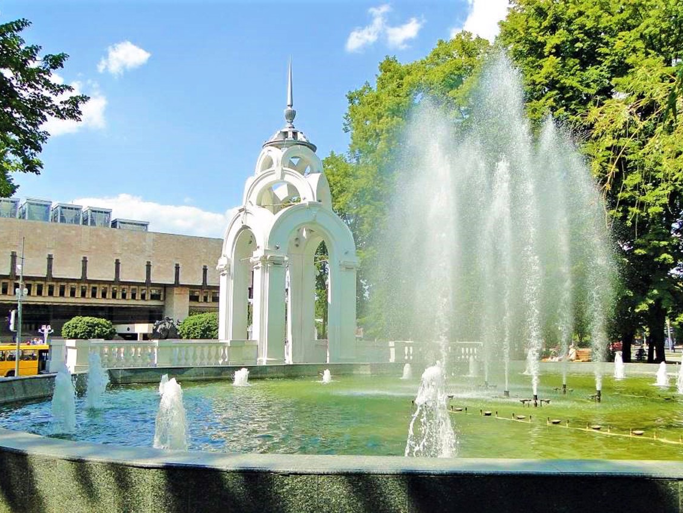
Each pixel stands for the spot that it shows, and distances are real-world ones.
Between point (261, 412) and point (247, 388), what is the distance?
4594 mm

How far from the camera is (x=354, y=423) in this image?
375 inches

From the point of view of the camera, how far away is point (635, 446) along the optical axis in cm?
777

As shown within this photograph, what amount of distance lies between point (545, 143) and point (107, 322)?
27356 mm

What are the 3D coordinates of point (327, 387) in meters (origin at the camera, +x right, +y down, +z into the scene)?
(-0.36, 3.30, 15.87)

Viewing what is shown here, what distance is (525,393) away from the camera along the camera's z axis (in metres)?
14.7

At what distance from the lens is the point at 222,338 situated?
883 inches

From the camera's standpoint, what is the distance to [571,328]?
25.9 m

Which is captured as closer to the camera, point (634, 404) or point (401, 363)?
point (634, 404)

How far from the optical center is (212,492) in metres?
4.18

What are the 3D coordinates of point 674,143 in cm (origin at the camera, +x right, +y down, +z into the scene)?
(915, -310, 1703)

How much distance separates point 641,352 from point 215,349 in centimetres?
2371

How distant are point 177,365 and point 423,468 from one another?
49.3ft

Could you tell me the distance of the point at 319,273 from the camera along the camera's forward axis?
3465 cm

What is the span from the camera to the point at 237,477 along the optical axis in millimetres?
4143

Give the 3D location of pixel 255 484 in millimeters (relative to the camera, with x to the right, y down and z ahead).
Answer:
(-564, 1500, 4144)

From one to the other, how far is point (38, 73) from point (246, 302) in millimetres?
13583

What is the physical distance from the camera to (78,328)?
3557 cm

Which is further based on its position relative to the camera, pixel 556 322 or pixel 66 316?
pixel 66 316

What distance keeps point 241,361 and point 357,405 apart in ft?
27.9

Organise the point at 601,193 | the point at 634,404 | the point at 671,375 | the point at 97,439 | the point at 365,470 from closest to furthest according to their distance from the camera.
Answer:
1. the point at 365,470
2. the point at 97,439
3. the point at 634,404
4. the point at 671,375
5. the point at 601,193

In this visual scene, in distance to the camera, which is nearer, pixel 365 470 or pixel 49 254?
pixel 365 470

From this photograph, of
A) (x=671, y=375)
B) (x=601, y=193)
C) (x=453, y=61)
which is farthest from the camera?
(x=453, y=61)
